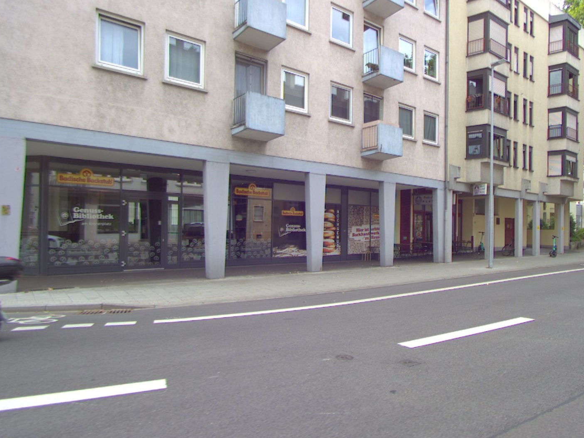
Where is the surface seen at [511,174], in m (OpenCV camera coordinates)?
(12.60, -2.47, 22.77)

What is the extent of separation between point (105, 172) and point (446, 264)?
1394 centimetres

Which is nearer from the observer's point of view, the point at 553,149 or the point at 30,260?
the point at 30,260

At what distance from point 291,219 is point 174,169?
17.5ft

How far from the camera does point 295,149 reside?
46.0 feet

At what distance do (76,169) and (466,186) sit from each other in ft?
55.6

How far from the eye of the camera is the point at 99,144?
34.4 ft

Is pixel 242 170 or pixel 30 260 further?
pixel 242 170

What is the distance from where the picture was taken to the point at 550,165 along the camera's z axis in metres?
25.1

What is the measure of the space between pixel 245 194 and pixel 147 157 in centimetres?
654

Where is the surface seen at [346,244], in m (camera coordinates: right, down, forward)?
(2.63, 1.18, 19.51)

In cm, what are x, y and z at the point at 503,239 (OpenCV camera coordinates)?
(1477, 139, 2772)

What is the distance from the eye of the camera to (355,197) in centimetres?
1964

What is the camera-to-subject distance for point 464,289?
1010 centimetres

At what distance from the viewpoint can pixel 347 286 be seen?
11.3 m

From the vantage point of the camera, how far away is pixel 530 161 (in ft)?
79.5

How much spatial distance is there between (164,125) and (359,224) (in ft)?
36.7

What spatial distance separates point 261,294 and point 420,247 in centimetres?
1501

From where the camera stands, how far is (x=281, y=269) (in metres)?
14.0

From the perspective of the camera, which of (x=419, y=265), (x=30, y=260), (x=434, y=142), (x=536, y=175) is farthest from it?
(x=536, y=175)

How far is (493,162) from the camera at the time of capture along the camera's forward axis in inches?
798

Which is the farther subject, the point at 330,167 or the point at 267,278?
the point at 330,167

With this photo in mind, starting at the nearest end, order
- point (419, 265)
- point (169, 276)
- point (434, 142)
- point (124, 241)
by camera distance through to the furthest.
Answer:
point (169, 276), point (124, 241), point (419, 265), point (434, 142)
